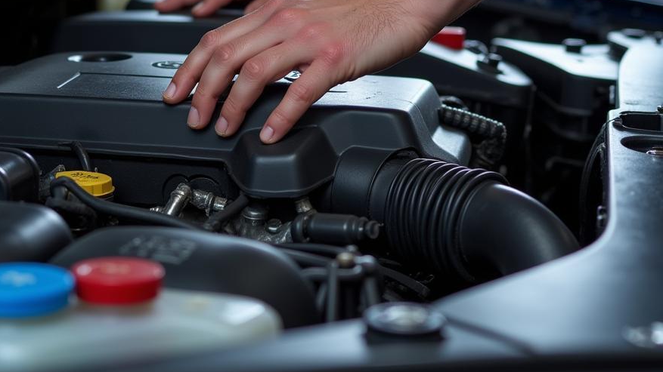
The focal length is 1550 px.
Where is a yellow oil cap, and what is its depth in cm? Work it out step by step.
Pixel: (91, 182)
Edges: (57, 171), (114, 189)
Apparent size = sqrt((114 - 57)^2 + (189 - 171)^2) = 60 px
True size ≈ 5.3 cm
Distance from the camera = focal length * true size / apparent size = 1550 * 5.3 / 60 = 136.9 cm
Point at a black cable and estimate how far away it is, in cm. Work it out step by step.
Pixel: (119, 207)
Edges: (50, 185), (196, 229)
Apparent size = sqrt((196 - 50)^2 + (229 - 185)^2) = 152 px
True size ≈ 12.8 cm
Distance from the camera = focal length * true size / apparent size = 1550 * 12.8 / 152 = 130.5 cm
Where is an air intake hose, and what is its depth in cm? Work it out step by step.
Pixel: (462, 220)
Edges: (347, 194), (574, 250)
Apparent size = sqrt((574 - 347)^2 + (250 - 194)^2) = 234 px
True size ≈ 20.1 cm
Distance from the camera = focal length * true size / apparent size = 1550 * 20.1 / 234 = 133.1 cm
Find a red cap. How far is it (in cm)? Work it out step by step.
Pixel: (117, 280)
Edges: (75, 280), (162, 280)
Apparent size = 162 - 75 = 87 px
True size ≈ 5.8 cm
Distance from the camera = focal length * true size / apparent size = 1550 * 5.8 / 87 = 103.3 cm
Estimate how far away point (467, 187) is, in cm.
133.1
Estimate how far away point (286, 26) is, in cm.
142.8
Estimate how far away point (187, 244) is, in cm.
113.0
